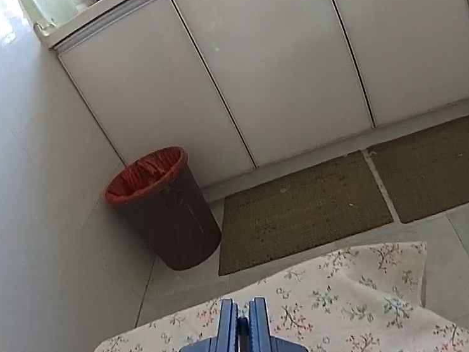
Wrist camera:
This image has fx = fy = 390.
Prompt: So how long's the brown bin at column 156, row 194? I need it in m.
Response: 0.371 m

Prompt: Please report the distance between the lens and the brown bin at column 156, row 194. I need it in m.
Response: 1.000 m

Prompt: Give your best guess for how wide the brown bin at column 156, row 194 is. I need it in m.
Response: 0.222 m

